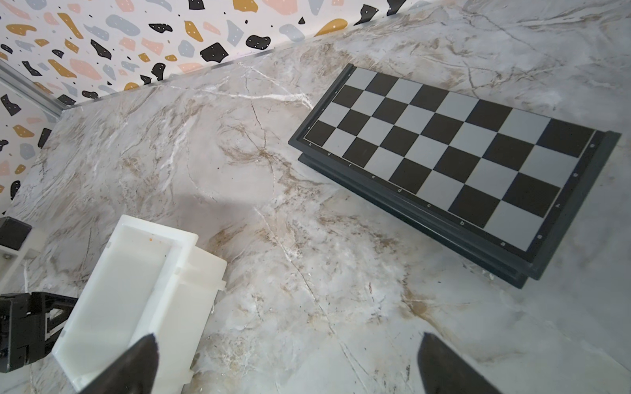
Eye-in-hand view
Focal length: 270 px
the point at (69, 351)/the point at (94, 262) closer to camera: The point at (69, 351).
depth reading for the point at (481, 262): 9.5 inches.
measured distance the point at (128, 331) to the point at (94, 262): 6.0 inches.
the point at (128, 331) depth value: 11.8 inches.
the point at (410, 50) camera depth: 14.6 inches.
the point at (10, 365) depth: 8.8 inches.
